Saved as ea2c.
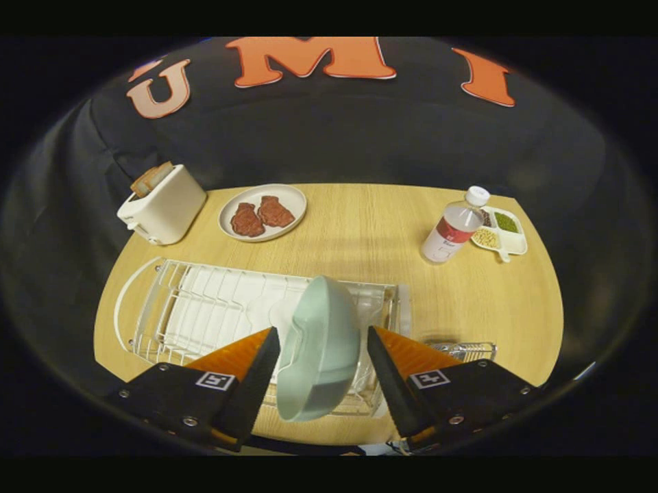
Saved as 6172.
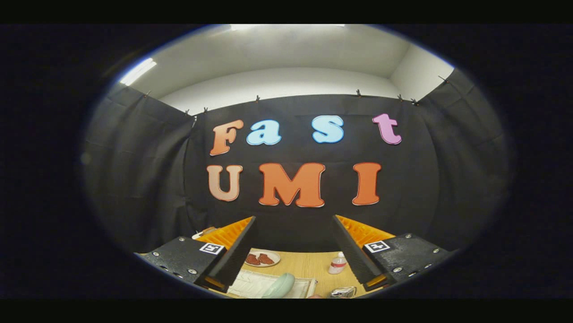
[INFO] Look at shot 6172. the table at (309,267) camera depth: 584 mm
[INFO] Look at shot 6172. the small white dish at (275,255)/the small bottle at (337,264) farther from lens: the small white dish
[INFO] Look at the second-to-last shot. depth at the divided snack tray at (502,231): 384 mm
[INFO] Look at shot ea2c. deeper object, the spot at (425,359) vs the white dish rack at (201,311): the white dish rack at (201,311)
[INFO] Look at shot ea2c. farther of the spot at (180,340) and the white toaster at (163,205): the white toaster at (163,205)
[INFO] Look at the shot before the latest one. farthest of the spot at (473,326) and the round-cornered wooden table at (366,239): the round-cornered wooden table at (366,239)
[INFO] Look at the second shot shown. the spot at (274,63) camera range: 1640 mm
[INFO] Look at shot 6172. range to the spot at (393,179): 675 mm
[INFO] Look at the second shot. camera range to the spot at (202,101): 1613 mm
